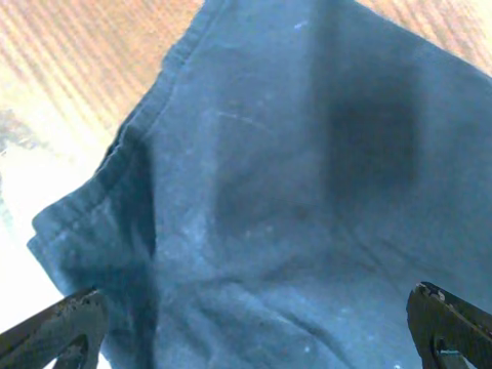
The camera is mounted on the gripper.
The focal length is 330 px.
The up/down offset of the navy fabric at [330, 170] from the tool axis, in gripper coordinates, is 2.0 centimetres down.
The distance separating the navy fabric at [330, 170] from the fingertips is 15.1 centimetres.
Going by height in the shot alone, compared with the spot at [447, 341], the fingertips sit higher.
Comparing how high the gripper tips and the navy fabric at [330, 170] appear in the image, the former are lower.
